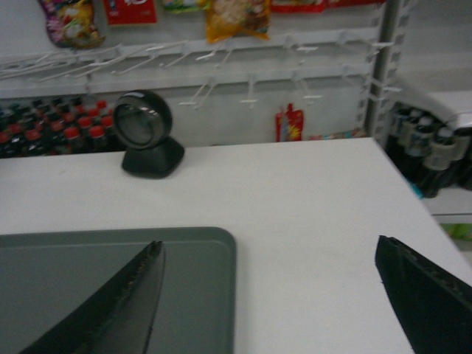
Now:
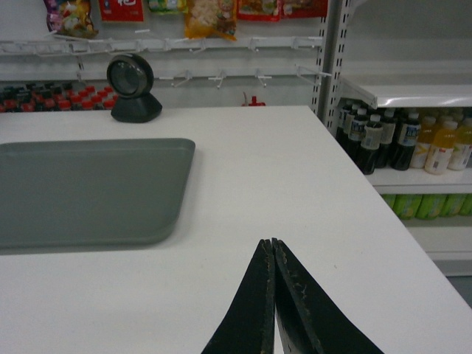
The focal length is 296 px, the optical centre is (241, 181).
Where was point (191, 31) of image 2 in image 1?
[214, 30]
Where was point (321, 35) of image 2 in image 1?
[374, 24]
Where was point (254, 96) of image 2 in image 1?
[290, 104]
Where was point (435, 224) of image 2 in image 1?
out of view
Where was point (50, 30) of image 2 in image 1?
[50, 39]
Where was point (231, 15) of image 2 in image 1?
[263, 8]
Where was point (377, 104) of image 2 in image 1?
[459, 123]
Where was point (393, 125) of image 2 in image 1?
[466, 138]
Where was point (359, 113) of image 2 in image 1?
[422, 123]
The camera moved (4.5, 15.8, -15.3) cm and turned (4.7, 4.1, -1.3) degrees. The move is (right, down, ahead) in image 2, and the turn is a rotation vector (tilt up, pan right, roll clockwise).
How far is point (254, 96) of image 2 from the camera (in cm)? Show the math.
In image 1: (290, 104)
Lens distortion: small
With the camera's turn undone = (290, 104) rotated by (-4.7, -4.1, 1.3) degrees = (269, 131)
Parallax in y = 131 − 96 = 35 px
Pixels from centre = 131 − 181 = -50 px
Depth = (focal length × move down − pixels from centre × move ahead) / parallax = (296 × 15.8 − (-50) × (-15.3)) / 35 = (4676.8 − 765) / 35 = 3911.8 / 35 = 111.8 cm
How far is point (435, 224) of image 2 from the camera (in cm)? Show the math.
In image 1: out of view, so can't triangulate
Depth by eye ≈ 121.4 cm
